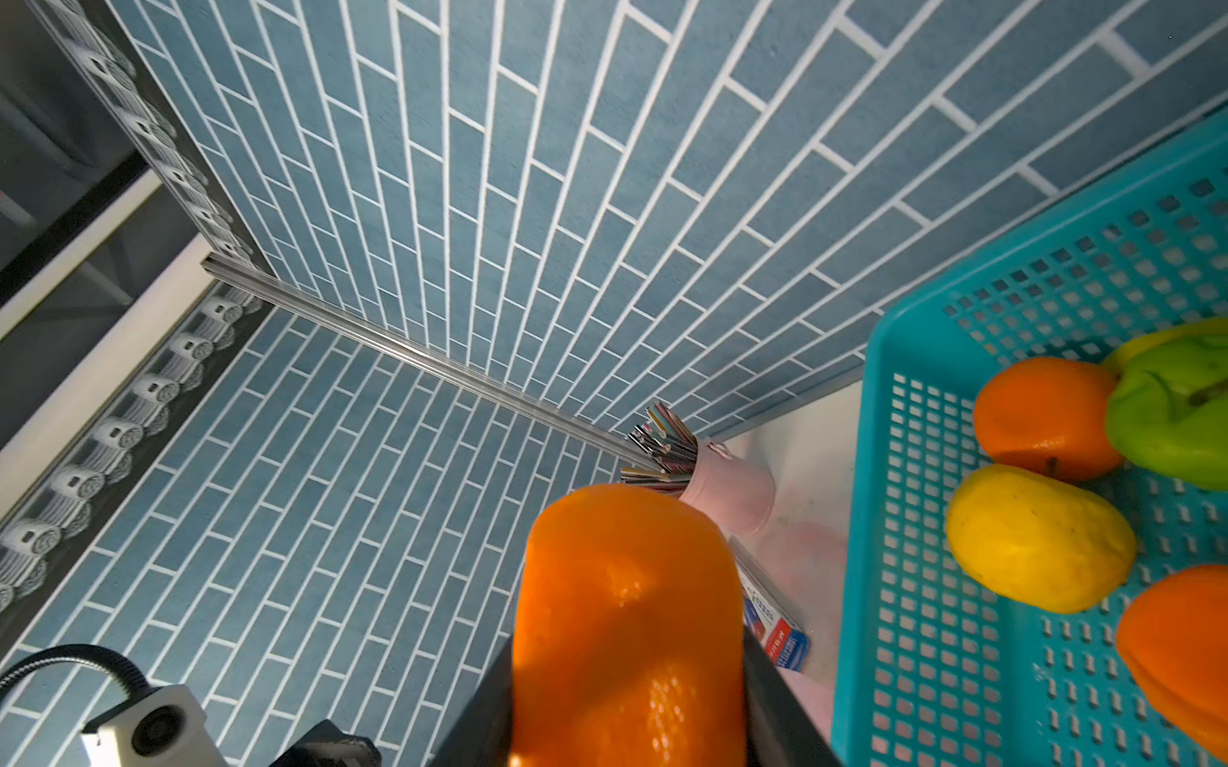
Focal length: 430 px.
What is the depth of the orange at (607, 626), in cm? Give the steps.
Actual size ≈ 4.2 cm
Opposite edges: (515, 626), (742, 626)
Size in pixels = 742 - 515 = 227 px
Distance = focal length * actual size / size in pixels = 430 * 4.2 / 227 = 8.0 cm
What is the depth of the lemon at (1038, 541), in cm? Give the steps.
Actual size ≈ 6.5 cm
Opposite edges: (1019, 601), (1058, 481)
Size in pixels = sqrt((1058 - 1019)^2 + (601 - 481)^2) = 126 px
Distance = focal length * actual size / size in pixels = 430 * 6.5 / 126 = 22.2 cm
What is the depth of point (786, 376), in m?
0.591
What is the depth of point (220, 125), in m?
0.506
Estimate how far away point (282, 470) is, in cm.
75.0
